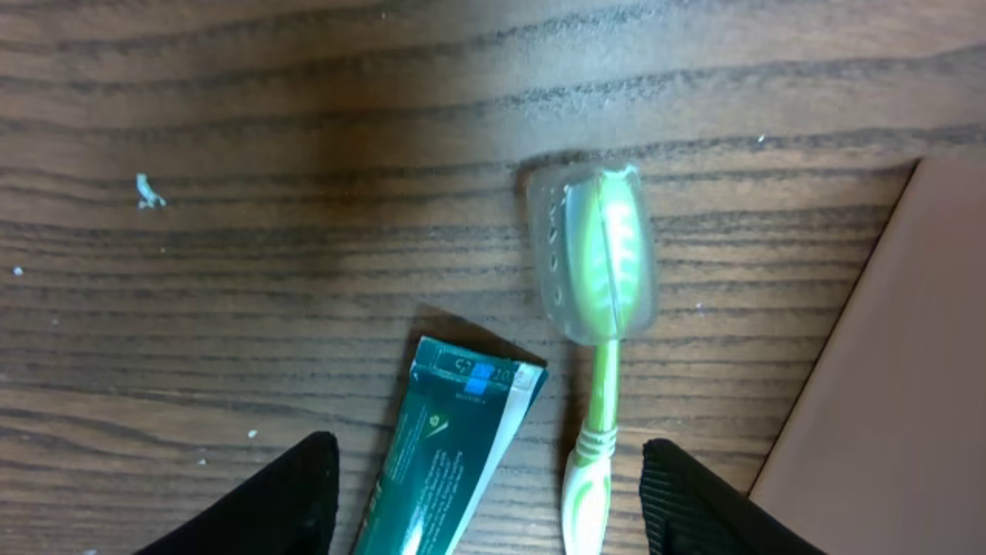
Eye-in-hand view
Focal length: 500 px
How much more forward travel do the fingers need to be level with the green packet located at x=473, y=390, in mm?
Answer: 24 mm
